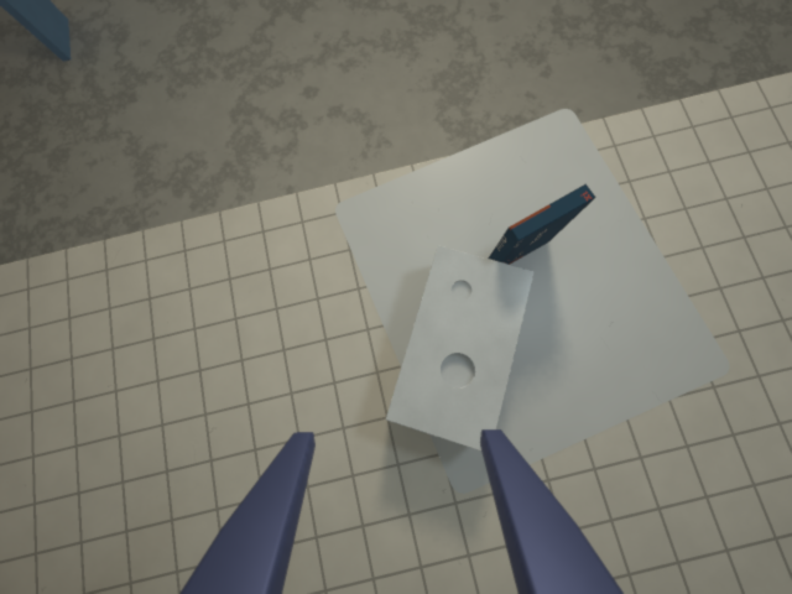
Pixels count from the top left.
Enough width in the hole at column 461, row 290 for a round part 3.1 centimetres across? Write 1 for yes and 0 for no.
0
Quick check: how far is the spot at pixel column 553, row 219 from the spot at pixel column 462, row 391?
14.2 centimetres
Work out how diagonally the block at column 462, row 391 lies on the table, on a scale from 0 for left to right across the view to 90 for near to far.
73°
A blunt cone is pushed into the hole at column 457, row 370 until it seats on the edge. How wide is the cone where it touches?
2.7 centimetres
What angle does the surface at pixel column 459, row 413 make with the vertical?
90°
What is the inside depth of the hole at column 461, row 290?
0.3 centimetres
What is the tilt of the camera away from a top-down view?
12°
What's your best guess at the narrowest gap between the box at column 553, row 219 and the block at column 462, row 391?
0.5 centimetres
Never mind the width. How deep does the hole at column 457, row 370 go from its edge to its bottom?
0.6 centimetres
